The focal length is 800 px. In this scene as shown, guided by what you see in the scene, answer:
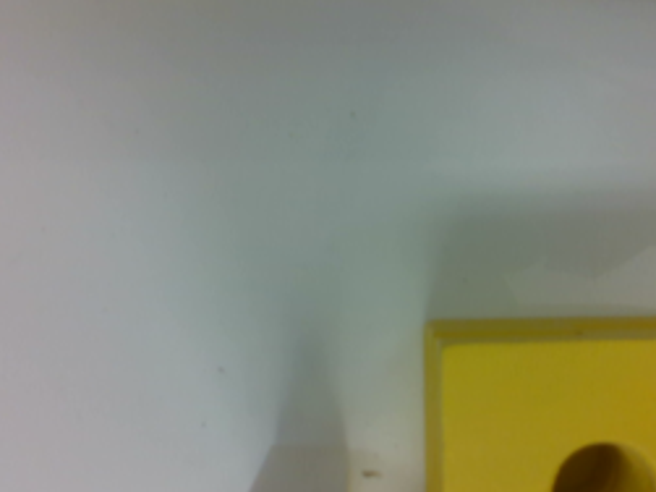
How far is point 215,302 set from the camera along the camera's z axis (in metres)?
0.15

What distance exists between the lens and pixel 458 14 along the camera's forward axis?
0.494 ft

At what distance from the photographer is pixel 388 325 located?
0.499 feet

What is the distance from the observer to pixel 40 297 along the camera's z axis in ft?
0.50

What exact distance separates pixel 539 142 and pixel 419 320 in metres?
0.04

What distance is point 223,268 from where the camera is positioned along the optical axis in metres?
0.15

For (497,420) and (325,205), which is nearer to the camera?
(497,420)

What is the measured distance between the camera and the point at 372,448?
15.3 cm

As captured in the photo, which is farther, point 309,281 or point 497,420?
point 309,281

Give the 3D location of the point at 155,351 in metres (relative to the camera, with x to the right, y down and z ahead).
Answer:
(-0.033, 0.020, 0.153)

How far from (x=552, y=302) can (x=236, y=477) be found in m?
0.07

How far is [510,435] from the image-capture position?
0.12m

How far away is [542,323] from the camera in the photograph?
0.488 ft

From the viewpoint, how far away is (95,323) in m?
0.15

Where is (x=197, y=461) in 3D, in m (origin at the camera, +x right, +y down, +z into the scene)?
(-0.025, 0.041, 0.153)

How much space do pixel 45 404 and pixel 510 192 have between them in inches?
3.79

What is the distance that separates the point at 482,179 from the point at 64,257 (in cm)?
8.0

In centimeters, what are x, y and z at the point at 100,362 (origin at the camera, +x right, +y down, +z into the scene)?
(-4.3, 2.2, 15.4)

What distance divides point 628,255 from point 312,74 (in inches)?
2.71

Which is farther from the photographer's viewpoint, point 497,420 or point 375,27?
point 375,27

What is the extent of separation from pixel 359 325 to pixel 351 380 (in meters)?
0.01
